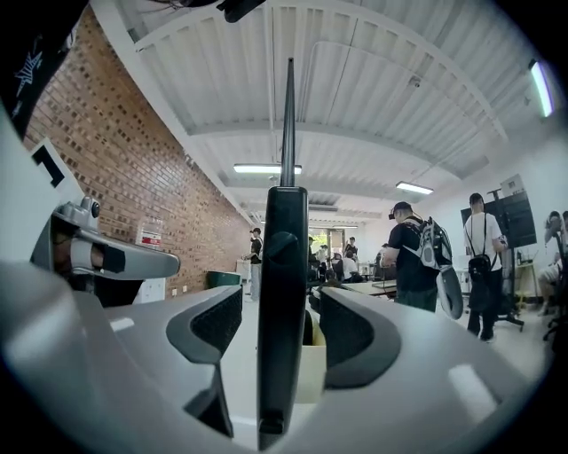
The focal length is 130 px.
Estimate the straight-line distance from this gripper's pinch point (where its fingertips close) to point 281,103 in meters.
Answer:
1.722

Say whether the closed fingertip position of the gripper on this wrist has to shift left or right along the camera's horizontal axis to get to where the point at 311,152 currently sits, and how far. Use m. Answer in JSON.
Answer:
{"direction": "right", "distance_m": 0.428}

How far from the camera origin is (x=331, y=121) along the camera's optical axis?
1.315m

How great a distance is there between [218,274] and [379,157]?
10.463 feet

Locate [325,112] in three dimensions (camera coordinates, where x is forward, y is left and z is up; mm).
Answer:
(1218, -461, 1259)

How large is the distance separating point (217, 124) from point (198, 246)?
67.46 inches

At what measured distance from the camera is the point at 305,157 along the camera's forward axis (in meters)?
2.006

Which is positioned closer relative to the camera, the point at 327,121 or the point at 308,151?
the point at 327,121

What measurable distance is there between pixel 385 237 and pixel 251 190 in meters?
4.087

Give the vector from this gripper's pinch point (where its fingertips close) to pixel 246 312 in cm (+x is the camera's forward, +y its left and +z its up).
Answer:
(167.3, 56.7, -129.1)

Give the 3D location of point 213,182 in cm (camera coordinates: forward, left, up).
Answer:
(207.4, 120.1, 71.0)

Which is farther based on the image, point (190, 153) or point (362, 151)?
point (362, 151)

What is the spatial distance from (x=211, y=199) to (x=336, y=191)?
2.451m

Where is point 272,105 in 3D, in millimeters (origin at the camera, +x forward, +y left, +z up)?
(1097, 124, 1208)

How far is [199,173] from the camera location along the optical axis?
168.6 cm

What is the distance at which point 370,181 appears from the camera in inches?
95.51

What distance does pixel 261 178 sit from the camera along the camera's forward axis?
2655 millimetres

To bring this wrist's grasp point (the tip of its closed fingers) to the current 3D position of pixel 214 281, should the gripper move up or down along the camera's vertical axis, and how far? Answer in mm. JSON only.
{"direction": "down", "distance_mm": 896}

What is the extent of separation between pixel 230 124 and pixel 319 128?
106.0 centimetres

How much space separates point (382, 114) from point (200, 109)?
211.2 centimetres

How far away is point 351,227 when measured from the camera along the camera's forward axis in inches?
167.12

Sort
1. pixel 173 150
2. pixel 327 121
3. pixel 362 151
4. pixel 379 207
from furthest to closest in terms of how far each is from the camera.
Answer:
1. pixel 379 207
2. pixel 362 151
3. pixel 327 121
4. pixel 173 150

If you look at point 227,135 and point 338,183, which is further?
point 338,183

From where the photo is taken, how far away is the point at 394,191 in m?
2.665

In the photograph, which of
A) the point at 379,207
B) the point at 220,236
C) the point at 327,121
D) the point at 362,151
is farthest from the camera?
the point at 379,207

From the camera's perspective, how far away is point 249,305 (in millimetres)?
2067

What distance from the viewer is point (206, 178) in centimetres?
188.3
